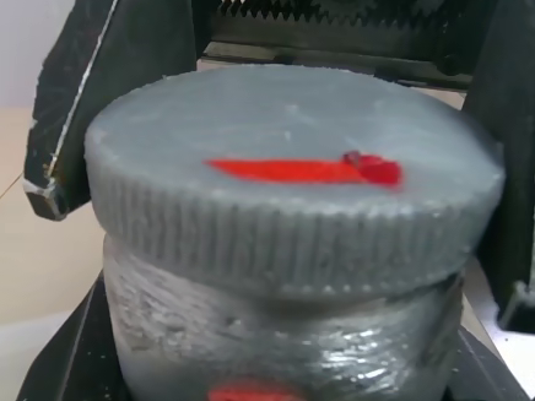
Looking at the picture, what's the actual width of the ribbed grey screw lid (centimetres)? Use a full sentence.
A grasp on the ribbed grey screw lid requires a jaw opening of about 4.7 cm.

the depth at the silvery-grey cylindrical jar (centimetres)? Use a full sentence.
The camera sees the silvery-grey cylindrical jar at a depth of 5.3 cm.

